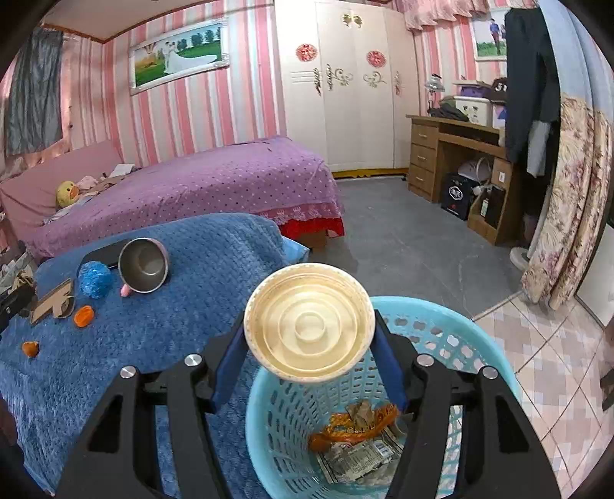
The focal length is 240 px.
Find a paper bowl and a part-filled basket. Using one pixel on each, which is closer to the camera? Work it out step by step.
Paper bowl: pixel (309, 323), depth ≈ 10.2 cm
Part-filled basket: pixel (473, 329), depth ≈ 19.3 cm
Depths: 10.2 < 19.3
Closer: paper bowl
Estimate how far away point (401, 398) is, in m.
0.061
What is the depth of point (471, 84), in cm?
116.8
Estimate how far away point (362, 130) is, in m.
2.196
